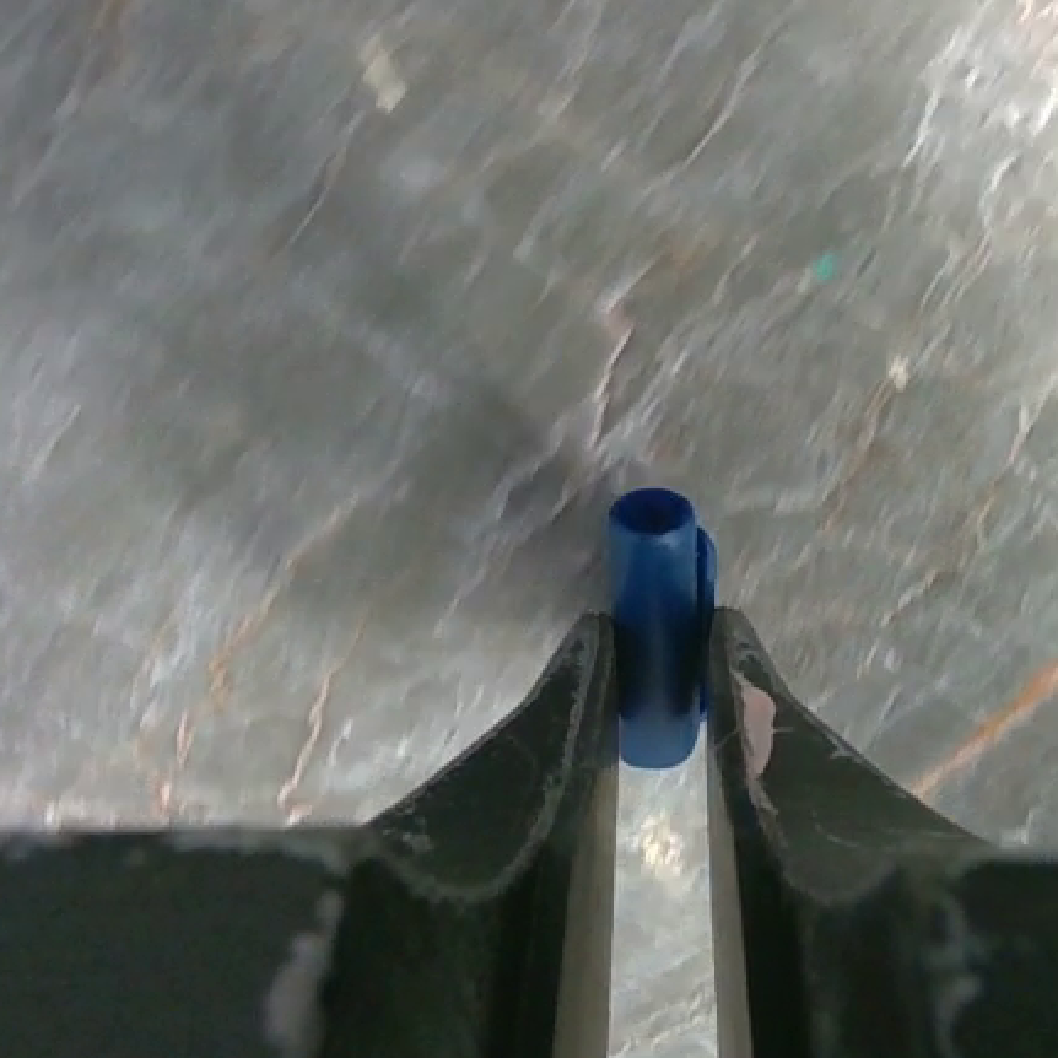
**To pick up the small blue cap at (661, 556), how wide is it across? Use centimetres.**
around 1.2 cm

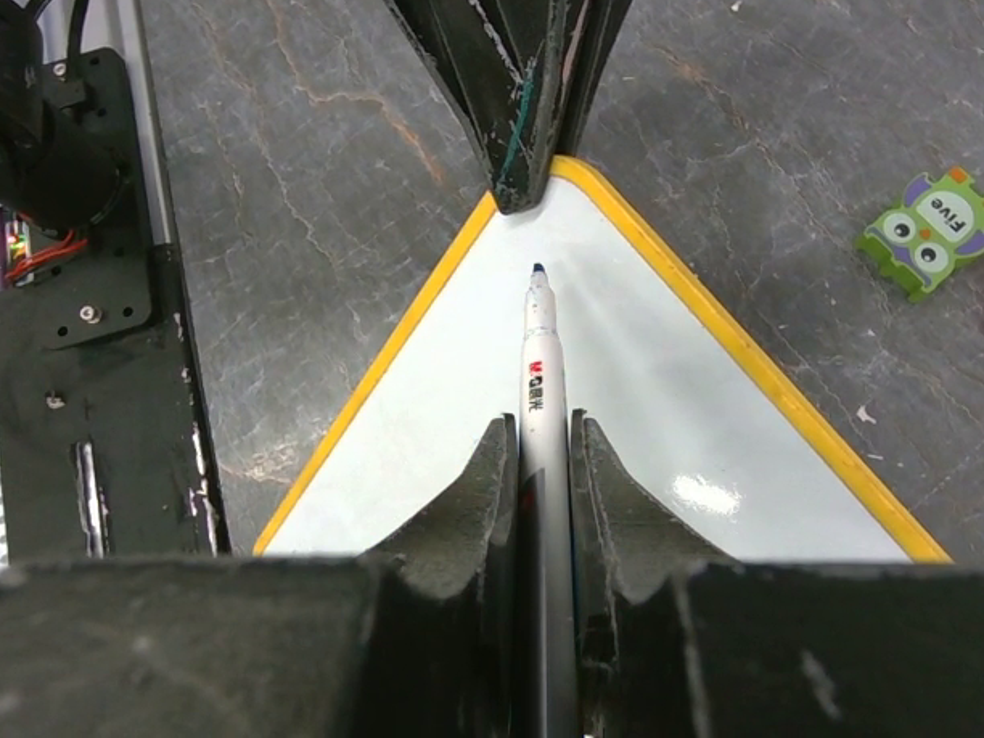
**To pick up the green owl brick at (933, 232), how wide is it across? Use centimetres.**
around 4.6 cm

